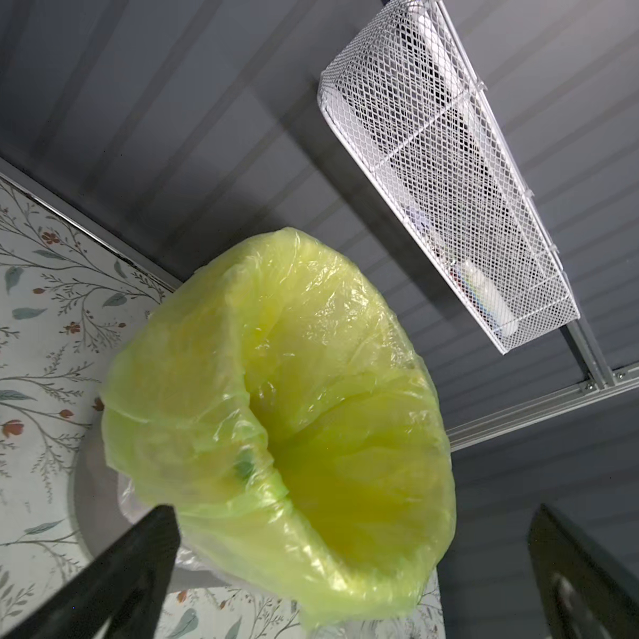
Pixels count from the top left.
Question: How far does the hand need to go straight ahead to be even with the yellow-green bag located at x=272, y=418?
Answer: Close to 25.9 cm.

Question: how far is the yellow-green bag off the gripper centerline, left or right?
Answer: Estimate: 9.1 cm to the left.

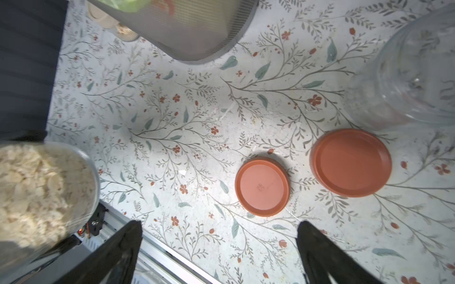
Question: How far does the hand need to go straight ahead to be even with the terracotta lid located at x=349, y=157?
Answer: Close to 11.1 cm.

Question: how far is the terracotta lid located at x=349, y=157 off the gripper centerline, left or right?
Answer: Estimate: 16.4 cm to the right.

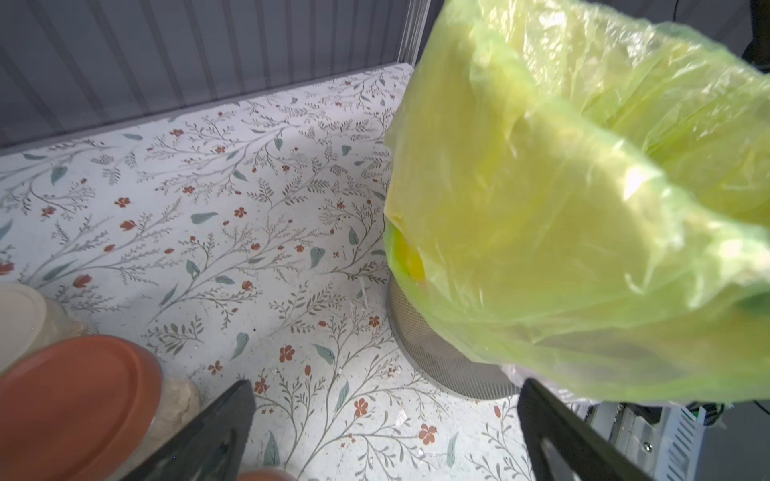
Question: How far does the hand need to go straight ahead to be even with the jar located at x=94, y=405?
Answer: Close to 3.8 cm.

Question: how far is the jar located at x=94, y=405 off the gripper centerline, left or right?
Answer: Estimate: 17.1 cm to the left.

